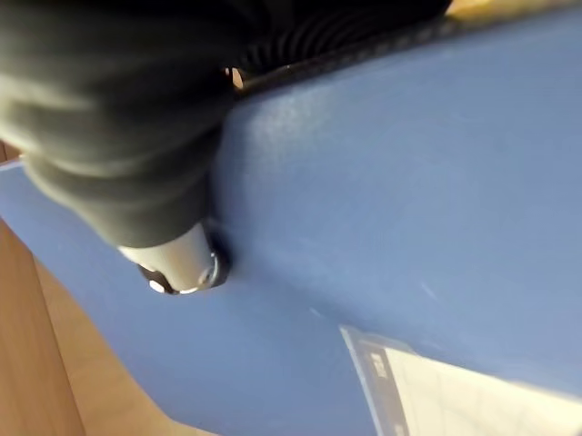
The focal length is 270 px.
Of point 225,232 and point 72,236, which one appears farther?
point 72,236

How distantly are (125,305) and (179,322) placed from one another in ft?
0.126

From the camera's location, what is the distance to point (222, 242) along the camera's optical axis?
0.086m

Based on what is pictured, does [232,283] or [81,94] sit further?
[232,283]

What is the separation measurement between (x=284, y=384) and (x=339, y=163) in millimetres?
110

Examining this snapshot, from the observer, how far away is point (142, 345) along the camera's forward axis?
0.168m

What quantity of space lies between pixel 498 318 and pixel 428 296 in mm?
15

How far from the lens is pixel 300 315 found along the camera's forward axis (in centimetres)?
9.1

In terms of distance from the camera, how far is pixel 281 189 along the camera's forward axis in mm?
65

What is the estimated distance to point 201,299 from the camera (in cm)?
11.2

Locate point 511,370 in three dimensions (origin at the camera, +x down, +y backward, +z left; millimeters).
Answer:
(36, -69, -58)

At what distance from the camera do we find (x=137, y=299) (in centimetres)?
13.6

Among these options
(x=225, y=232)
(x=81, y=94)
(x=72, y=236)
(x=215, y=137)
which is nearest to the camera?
(x=81, y=94)

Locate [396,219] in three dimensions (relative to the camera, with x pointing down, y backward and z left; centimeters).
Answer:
(-0.2, -5.8, -2.4)

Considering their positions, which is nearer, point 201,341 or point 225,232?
point 225,232

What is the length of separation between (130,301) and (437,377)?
137 mm

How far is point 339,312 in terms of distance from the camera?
83 mm

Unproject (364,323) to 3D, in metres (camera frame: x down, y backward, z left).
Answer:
(0.028, -0.081, -0.024)

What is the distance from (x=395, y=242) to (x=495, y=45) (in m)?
0.037

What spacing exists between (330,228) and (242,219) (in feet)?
0.082

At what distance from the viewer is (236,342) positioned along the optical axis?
12.0 cm

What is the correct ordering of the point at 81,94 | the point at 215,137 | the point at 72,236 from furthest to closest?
the point at 72,236 → the point at 215,137 → the point at 81,94

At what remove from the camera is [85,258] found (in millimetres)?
134
